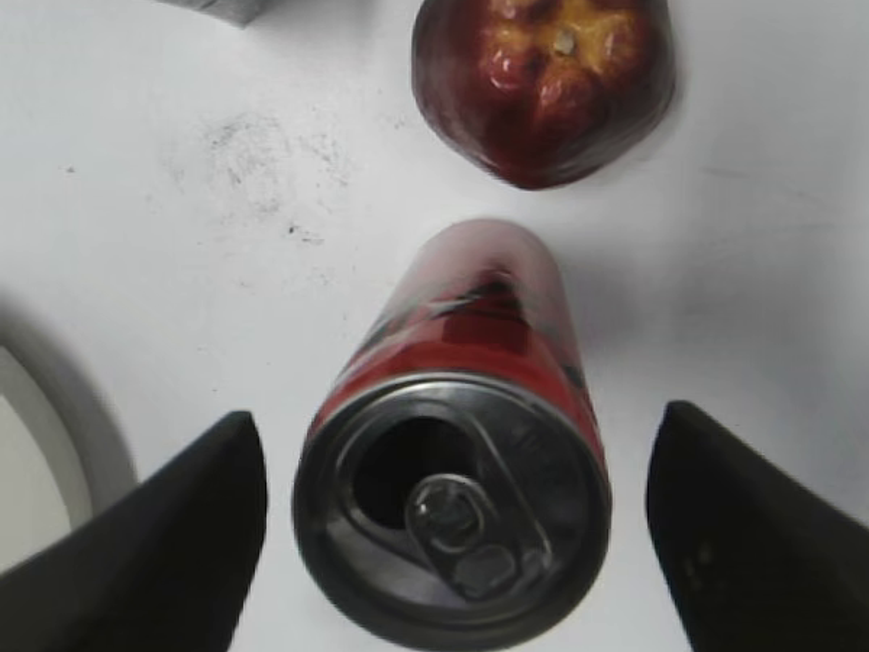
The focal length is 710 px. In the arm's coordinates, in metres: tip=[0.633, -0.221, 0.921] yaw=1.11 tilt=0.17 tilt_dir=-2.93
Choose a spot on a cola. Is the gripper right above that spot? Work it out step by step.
Cola: pixel (456, 496)
Spot straight below the gripper: (459, 466)
Offset right in the picture ≈ 0.000 m
Offset up in the picture ≈ -0.004 m
Picture right, in the arm's axes = (cos(yaw), sin(yaw)) = (cos(1.11), sin(1.11)) = (0.445, 0.896)
Picture up, in the arm's axes = (-sin(yaw), cos(yaw)) = (-0.896, 0.445)
Move = offset right × picture right + offset up × picture up = 0.000 × (0.445, 0.896) + (-0.004) × (-0.896, 0.445) = (0.004, -0.002) m
Goal = tip + move = (0.633, -0.221) + (0.004, -0.002) = (0.637, -0.223) m
Distance to move = √(0.004² + (-0.002)²) = 0.004 m
Lined up (within 0.02 m)? 0.004 < 0.02, so yes
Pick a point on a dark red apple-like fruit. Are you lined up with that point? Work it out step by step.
Dark red apple-like fruit: pixel (543, 76)
Spot straight below the gripper: (459, 466)
Offset right in the picture ≈ 0.014 m
Offset up in the picture ≈ 0.065 m
Picture right, in the arm's axes = (cos(yaw), sin(yaw)) = (cos(1.11), sin(1.11)) = (0.445, 0.896)
Picture up, in the arm's axes = (-sin(yaw), cos(yaw)) = (-0.896, 0.445)
Move = offset right × picture right + offset up × picture up = 0.014 × (0.445, 0.896) + 0.065 × (-0.896, 0.445) = (-0.052, 0.041) m
Goal = tip + move = (0.633, -0.221) + (-0.052, 0.041) = (0.581, -0.180) m
Distance to move = √((-0.052)² + 0.041²) = 0.066 m
Lined up (within 0.02 m)? 0.066 ≥ 0.02, so no
